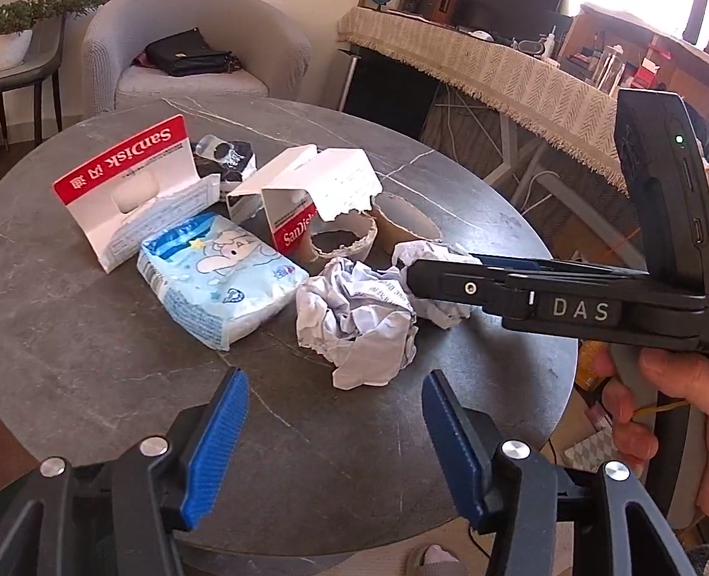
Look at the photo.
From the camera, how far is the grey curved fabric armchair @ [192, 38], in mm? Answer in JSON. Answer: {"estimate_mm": 1085}
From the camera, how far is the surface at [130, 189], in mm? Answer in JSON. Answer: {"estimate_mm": 170}
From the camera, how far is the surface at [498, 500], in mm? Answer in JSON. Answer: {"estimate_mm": 65}
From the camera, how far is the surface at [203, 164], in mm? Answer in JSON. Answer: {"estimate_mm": 222}
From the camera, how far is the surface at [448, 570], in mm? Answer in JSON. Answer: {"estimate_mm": 508}
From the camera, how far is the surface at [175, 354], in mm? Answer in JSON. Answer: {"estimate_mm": 145}
